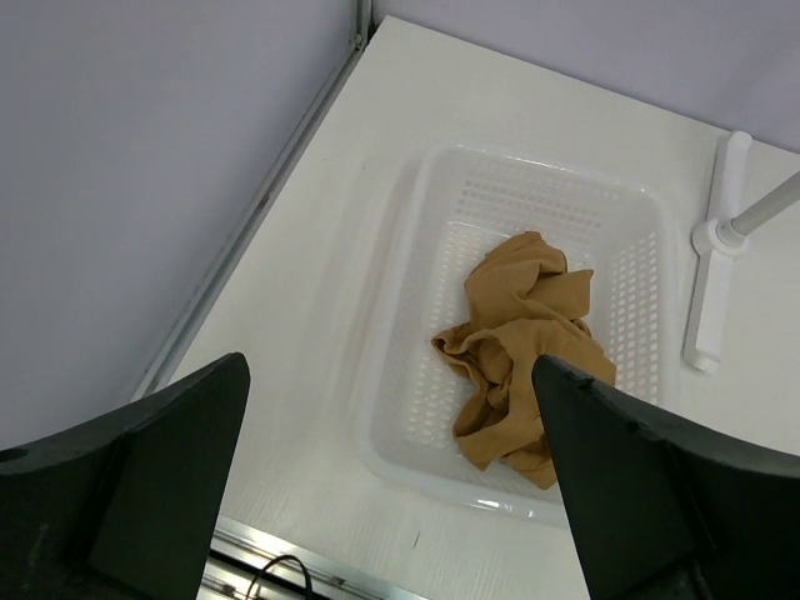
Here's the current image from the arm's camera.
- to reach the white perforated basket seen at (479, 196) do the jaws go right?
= yep
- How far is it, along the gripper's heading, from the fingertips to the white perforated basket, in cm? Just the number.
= 37.0
